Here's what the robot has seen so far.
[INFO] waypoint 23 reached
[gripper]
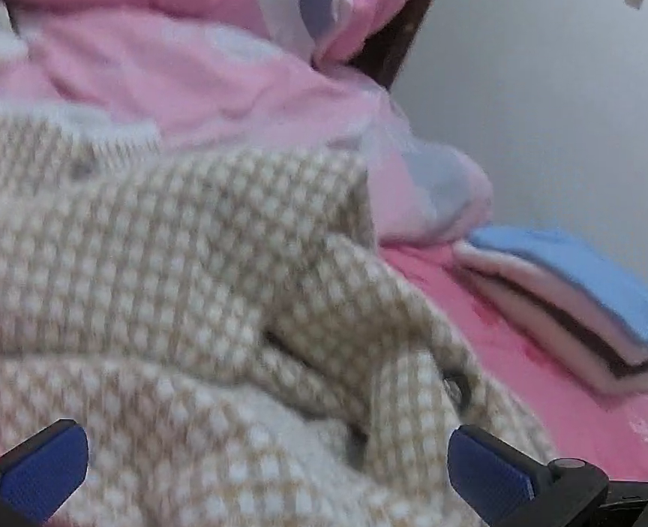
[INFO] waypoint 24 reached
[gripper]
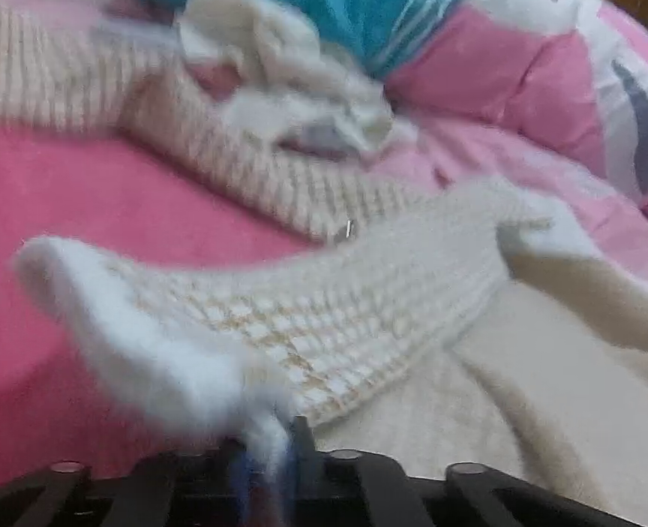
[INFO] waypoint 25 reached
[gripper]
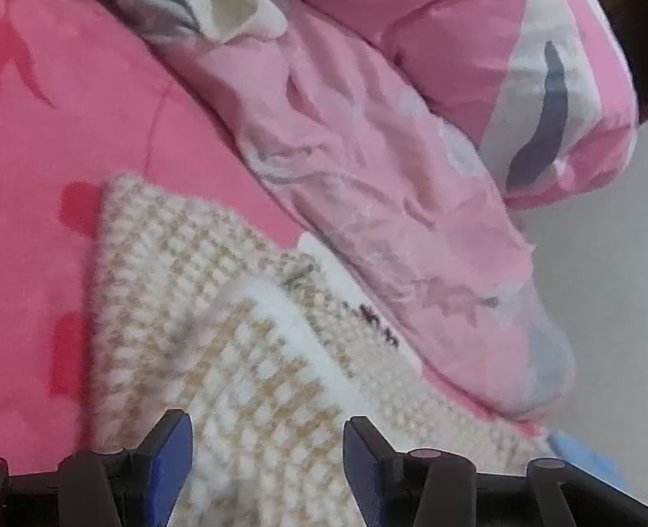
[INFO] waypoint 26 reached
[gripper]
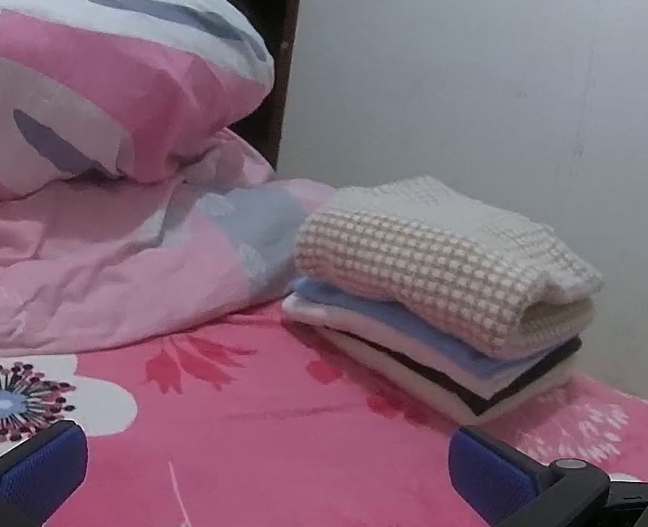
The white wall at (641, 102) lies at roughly 119.9 cm from the camera.
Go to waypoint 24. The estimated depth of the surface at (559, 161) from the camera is 78.9 cm.
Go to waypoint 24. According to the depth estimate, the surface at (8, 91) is 33.1 cm from the camera.
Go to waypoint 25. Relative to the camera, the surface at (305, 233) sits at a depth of 47.6 cm.
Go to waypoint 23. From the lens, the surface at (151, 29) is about 64.9 cm away.
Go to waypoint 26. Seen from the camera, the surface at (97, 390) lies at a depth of 49.4 cm.
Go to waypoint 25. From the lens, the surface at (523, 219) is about 213.1 cm away.
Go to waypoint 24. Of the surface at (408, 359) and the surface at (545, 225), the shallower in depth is the surface at (408, 359).
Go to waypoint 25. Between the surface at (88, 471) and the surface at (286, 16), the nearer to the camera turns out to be the surface at (88, 471).
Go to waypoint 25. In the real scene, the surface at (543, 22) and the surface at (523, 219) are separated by 158.8 cm, point to point.
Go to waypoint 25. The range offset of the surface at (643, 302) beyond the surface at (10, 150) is 139.5 cm.
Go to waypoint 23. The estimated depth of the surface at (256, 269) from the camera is 27.6 cm.
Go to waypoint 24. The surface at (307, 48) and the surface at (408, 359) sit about 51.0 cm from each other.
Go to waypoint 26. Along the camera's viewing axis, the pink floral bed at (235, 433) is 47.7 cm out.
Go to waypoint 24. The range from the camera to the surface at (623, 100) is 77.2 cm.
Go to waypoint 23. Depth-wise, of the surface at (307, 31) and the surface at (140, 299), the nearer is the surface at (140, 299).
